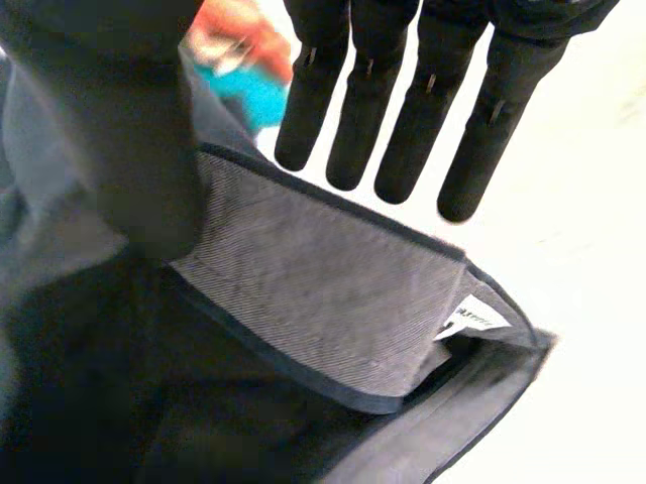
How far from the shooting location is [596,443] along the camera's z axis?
474 mm

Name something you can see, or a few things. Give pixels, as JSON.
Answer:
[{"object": "white label", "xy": [473, 321]}]
